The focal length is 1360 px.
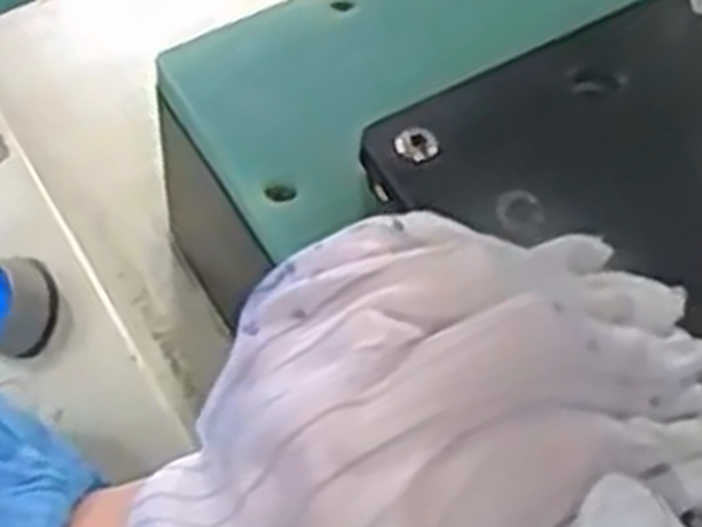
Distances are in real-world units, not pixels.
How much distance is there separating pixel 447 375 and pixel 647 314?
0.160ft

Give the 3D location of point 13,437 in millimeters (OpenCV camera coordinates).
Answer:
(-84, 43, 331)

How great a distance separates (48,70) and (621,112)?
196mm

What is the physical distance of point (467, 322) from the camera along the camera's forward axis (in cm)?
24.7

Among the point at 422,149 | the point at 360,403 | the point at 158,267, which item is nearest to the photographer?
the point at 360,403

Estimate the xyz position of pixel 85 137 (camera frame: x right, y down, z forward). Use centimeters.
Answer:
(-8.3, -3.9, 41.8)

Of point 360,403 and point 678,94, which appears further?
point 678,94

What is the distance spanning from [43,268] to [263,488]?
0.17 meters

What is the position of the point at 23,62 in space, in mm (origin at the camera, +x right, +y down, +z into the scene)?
(-105, -64, 429)

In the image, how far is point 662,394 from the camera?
260 mm

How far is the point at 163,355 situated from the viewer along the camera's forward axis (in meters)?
0.38

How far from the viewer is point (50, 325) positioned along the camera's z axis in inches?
15.65

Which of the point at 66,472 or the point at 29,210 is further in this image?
the point at 29,210

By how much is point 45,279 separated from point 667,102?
0.610 ft

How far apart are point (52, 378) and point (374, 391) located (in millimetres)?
176

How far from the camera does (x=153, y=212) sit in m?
0.40

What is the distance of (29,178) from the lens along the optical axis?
1.355ft

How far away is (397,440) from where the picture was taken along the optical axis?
0.24m

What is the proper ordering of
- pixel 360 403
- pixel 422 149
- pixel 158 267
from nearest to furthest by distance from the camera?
pixel 360 403 → pixel 422 149 → pixel 158 267

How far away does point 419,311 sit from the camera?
0.821 feet

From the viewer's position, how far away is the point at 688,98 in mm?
318

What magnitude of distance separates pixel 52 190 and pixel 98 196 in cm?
1.5

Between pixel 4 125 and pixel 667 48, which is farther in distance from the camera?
pixel 4 125
